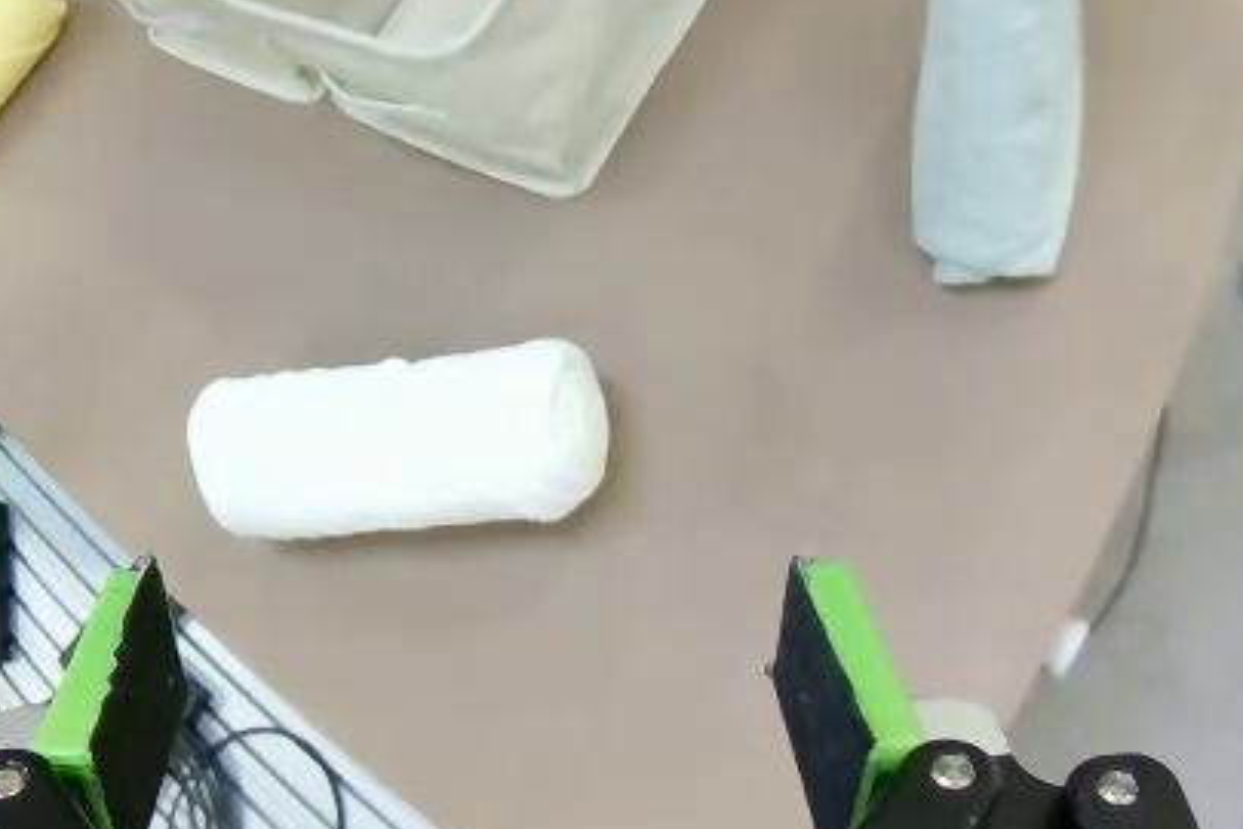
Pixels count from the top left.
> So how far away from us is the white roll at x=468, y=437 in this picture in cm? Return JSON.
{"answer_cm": 51.1}
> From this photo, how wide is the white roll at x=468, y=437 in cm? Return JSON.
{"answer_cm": 8.3}
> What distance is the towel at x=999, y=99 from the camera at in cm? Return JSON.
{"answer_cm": 44.7}
